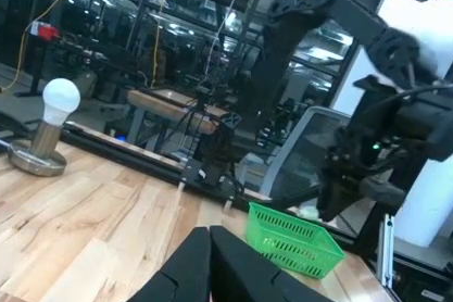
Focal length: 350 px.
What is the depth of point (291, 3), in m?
0.623
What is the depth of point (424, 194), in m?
3.260
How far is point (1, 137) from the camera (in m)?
0.629
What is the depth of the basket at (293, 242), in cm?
55.5
